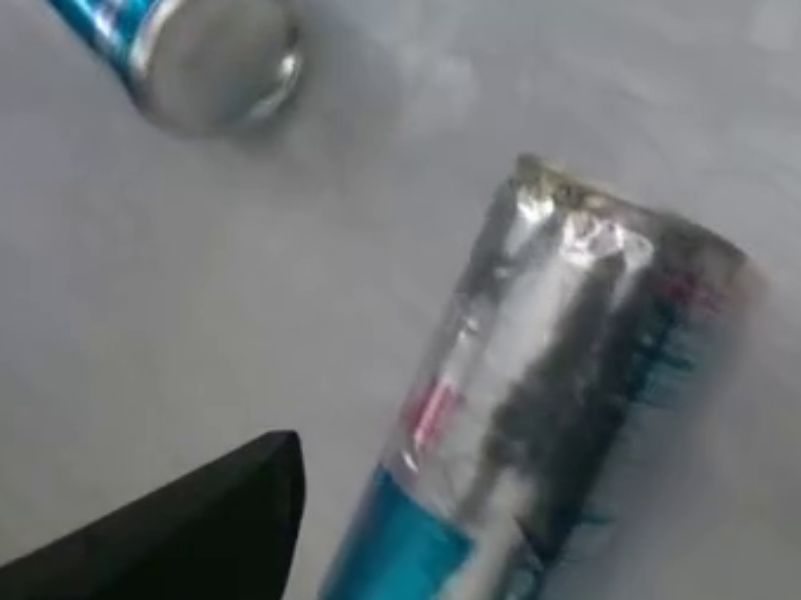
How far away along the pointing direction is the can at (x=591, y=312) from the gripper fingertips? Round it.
Around 4 cm to go.
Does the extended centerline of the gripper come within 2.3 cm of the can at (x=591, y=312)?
Yep
